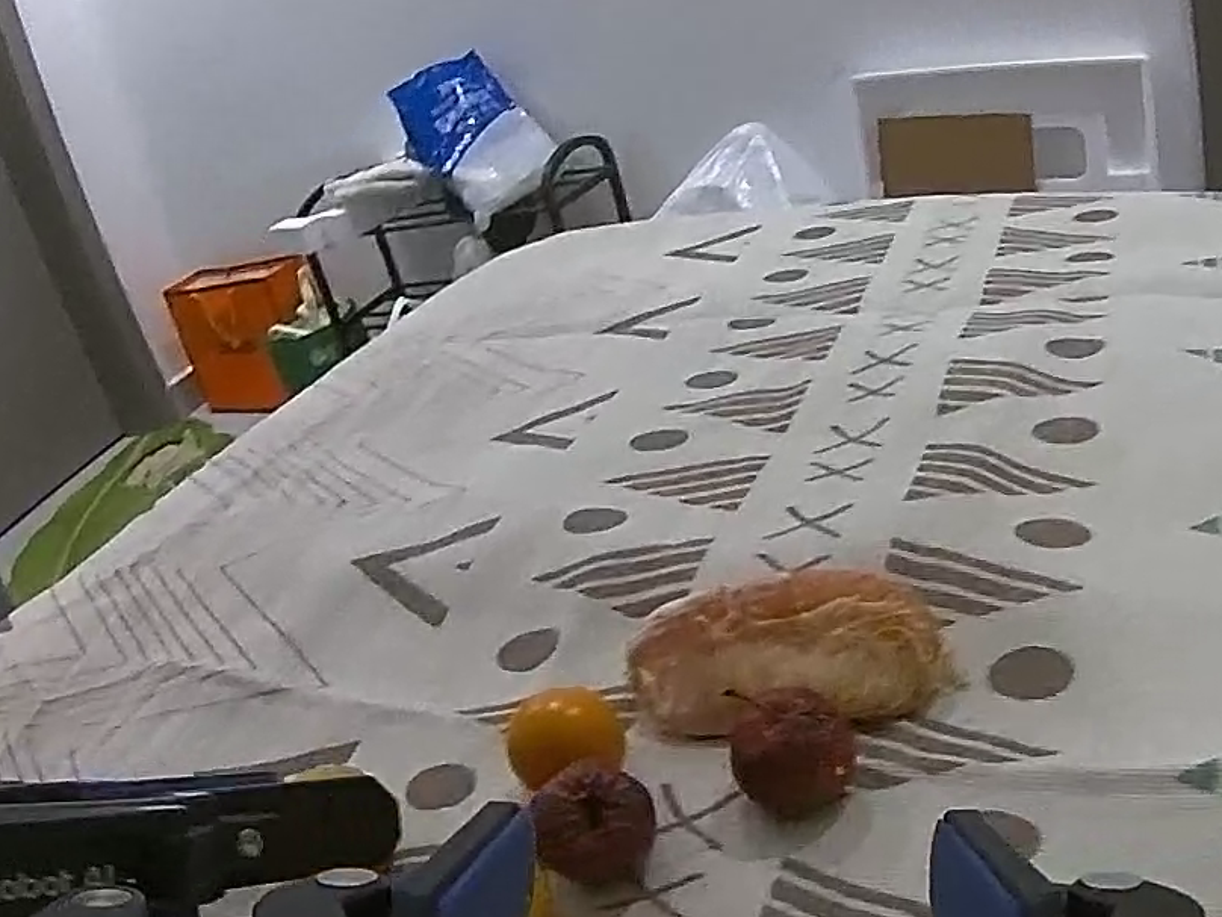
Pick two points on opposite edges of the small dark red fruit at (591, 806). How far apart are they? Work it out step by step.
Actual span ~ 2.4 cm
Endpoints: (584, 760), (604, 884)
Span in the image = sqrt((604 - 584)**2 + (884 - 760)**2) = 126 px
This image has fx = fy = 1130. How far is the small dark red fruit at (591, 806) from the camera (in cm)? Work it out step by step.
Distance from the camera = focal length * actual span / span in the image = 1130 * 2.4 / 126 = 21.5 cm
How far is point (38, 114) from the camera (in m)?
2.12
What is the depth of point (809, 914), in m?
0.20
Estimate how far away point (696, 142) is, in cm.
182.1
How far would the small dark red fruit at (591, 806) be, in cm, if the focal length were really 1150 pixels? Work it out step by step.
Distance from the camera = focal length * actual span / span in the image = 1150 * 2.4 / 126 = 21.9 cm
